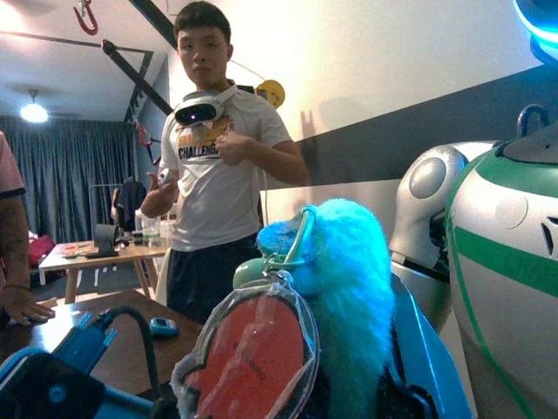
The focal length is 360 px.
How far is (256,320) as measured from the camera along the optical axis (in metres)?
0.071

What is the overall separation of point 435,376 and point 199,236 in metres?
1.060

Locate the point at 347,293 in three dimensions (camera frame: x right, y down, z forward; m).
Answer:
(0.014, 0.018, 0.077)

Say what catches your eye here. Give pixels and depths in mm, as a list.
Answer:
- white shirt (218, 175): 1060 mm
- red heart-shaped tag (248, 353): 68 mm

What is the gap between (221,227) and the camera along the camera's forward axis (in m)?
1.080

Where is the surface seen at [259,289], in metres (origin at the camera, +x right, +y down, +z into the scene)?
(-0.005, 0.018, 0.077)

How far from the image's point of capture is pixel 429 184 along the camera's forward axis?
30.1cm

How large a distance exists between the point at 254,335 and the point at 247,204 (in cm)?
103.1

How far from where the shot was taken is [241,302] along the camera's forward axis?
3.02 inches

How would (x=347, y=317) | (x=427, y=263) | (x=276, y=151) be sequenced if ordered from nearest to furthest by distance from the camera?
(x=347, y=317) → (x=427, y=263) → (x=276, y=151)

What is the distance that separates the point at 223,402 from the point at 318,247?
0.125 ft

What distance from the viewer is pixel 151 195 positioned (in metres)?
1.083

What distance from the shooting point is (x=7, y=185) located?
3.236 ft

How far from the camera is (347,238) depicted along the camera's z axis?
86 mm

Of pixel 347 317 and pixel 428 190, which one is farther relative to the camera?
pixel 428 190

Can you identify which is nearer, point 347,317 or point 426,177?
point 347,317

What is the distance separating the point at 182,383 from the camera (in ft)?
0.247

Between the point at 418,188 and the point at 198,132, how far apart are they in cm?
86.3
